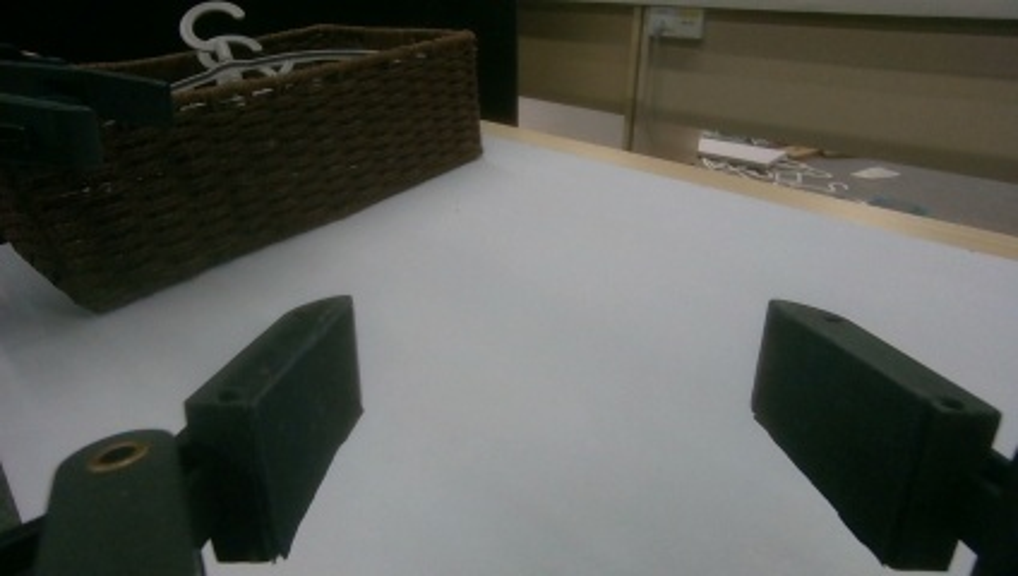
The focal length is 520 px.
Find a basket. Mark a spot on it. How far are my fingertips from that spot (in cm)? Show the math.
Where the fingertips would meet: pixel (549, 318), depth ≈ 11.2 cm
Basket: pixel (291, 147), depth ≈ 40.3 cm
Forward = object depth − fingertip depth = 40.3 − 11.2 = 29.1 cm
Right of the fingertips ≈ -17.7 cm
Down from the fingertips ≈ -11.5 cm
Distance = √(forward² + right² + down²) = √(29.1² + (-17.7)² + (-11.5)²) = 35.9 cm
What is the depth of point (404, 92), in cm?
46.7
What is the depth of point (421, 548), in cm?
20.4
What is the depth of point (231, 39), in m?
0.567
